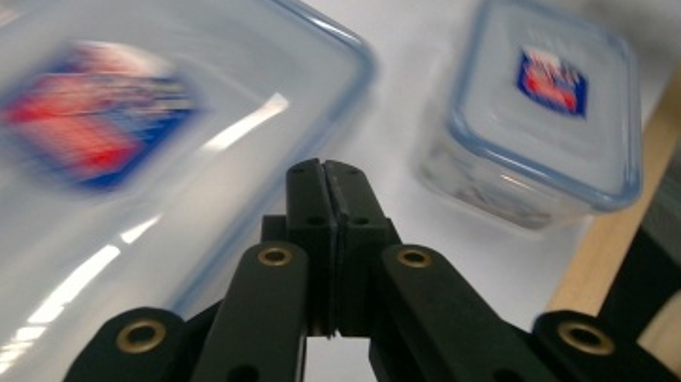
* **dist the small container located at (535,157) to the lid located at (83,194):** 21 cm
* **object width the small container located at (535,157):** 9 cm
